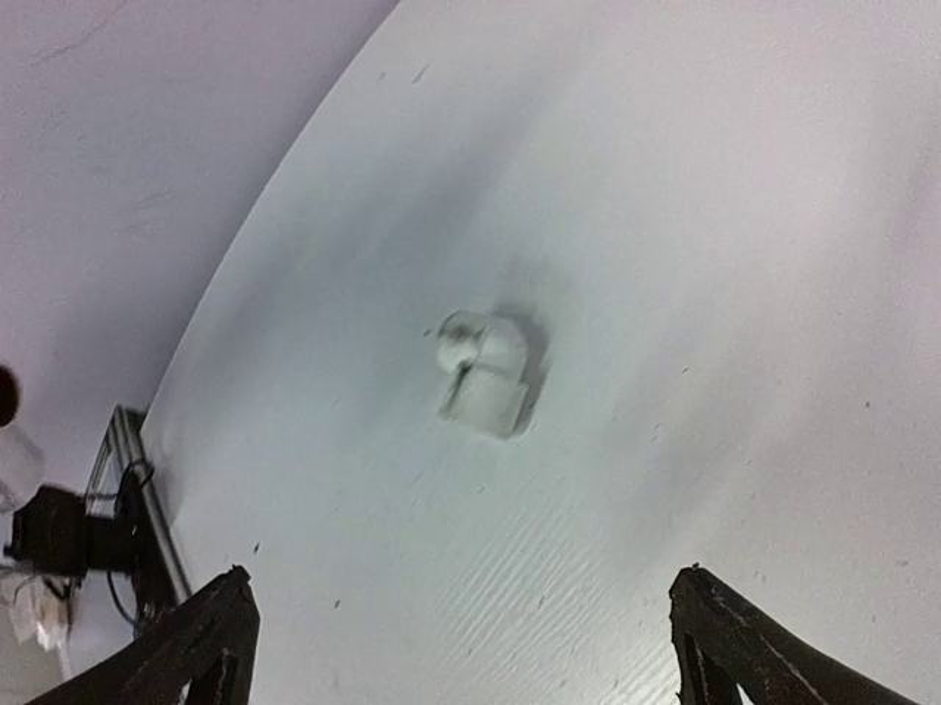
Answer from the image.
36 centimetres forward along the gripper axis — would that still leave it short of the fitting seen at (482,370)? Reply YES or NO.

NO

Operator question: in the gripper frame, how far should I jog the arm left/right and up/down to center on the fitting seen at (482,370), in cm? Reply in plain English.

You'd move 0.9 centimetres to the right and 2.4 centimetres down.

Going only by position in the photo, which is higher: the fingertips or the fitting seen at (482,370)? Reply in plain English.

In the photo, the fitting seen at (482,370) appears higher than the fingertips.

